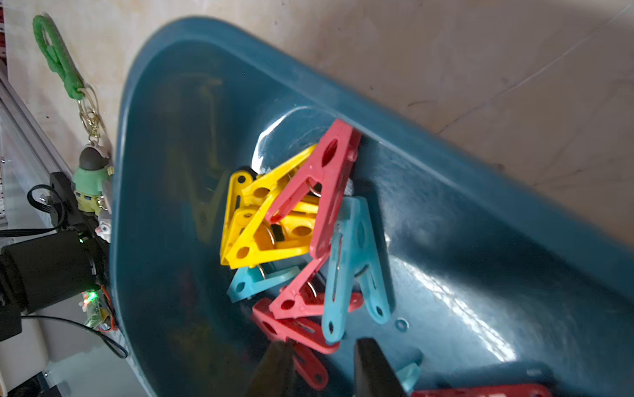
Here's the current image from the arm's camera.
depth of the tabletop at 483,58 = 3.9 in.
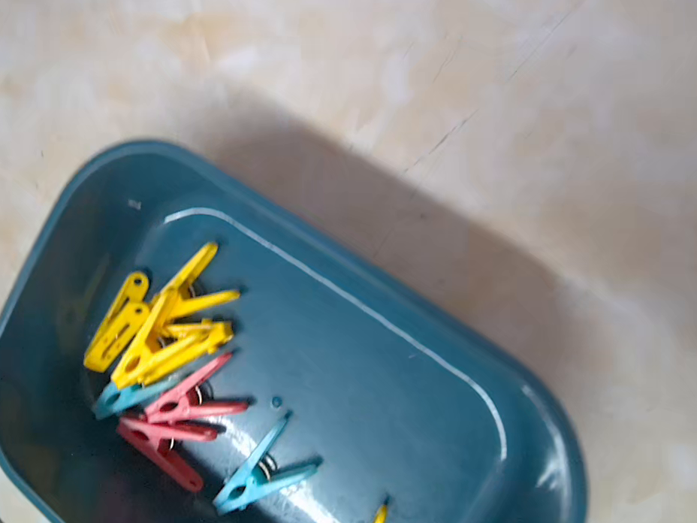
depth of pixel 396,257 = 10.4 in.
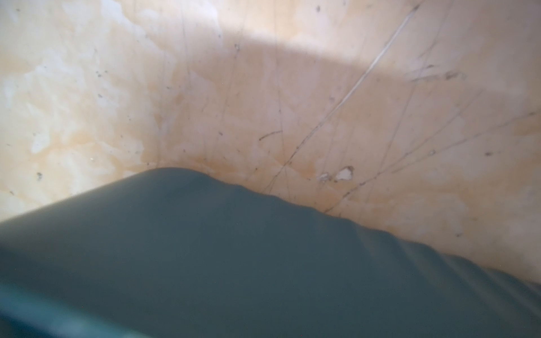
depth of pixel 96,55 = 3.3 in.
